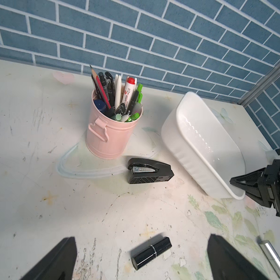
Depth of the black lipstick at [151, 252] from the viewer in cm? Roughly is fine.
26
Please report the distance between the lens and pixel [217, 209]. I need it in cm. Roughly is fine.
38
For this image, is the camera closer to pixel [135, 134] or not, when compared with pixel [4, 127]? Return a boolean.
false
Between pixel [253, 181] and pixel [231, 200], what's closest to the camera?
pixel [253, 181]
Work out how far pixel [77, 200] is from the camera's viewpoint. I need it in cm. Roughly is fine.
28
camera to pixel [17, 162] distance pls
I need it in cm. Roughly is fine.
28
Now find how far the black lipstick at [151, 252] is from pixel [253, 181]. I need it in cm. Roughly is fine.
25
